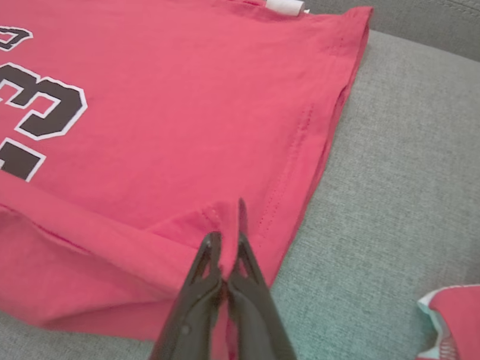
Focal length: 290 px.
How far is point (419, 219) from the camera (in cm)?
14.9
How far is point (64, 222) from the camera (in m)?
0.13
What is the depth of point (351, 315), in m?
0.13
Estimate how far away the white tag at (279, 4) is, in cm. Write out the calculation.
Physical span ≈ 2.8 cm
Opposite edges: (266, 1), (302, 10)
Span in pixels = sqrt((302 - 266)^2 + (10 - 1)^2) = 37 px
Distance = focal length * physical span / span in pixels = 290 * 2.8 / 37 = 21.9 cm
